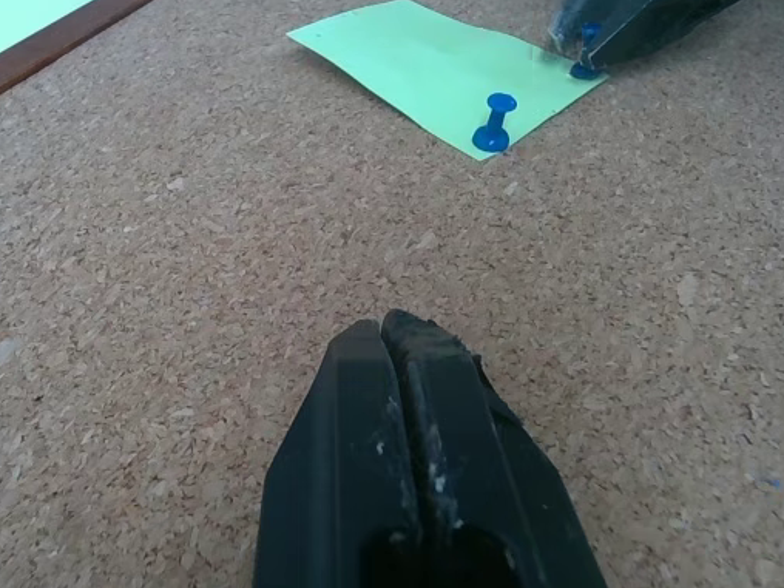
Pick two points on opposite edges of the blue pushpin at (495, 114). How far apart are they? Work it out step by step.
Actual span ≈ 1.4 cm
Edges: (488, 152), (500, 93)
Apparent span = sqrt((500 - 488)^2 + (152 - 93)^2) = 60 px
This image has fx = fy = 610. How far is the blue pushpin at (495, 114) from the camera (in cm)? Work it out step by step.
Depth = focal length * actual span / apparent span = 610 * 1.4 / 60 = 14.2 cm
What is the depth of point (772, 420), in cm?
9.4
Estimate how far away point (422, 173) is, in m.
0.140
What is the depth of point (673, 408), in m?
0.096
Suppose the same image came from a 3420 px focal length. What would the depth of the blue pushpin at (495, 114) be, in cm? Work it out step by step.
Depth = focal length * actual span / apparent span = 3420 * 1.4 / 60 = 79.8 cm
